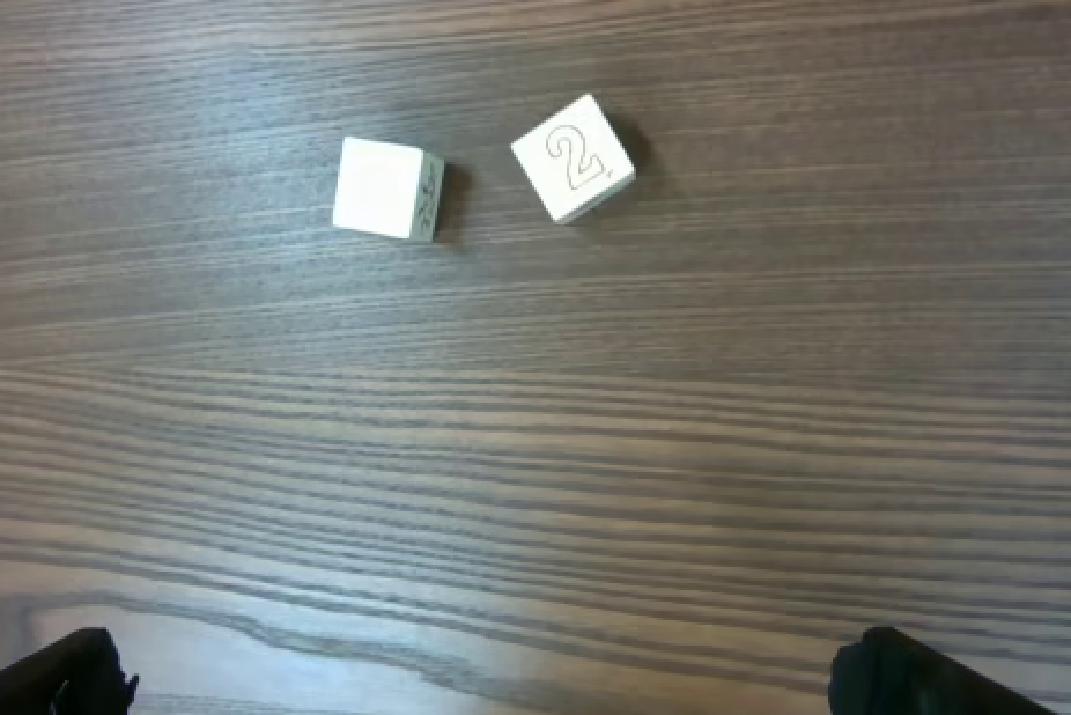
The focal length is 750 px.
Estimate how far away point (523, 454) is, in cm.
29.1
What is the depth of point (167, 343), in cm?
31.4
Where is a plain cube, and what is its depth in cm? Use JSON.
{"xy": [570, 151], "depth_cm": 24.1}
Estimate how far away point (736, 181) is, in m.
0.26
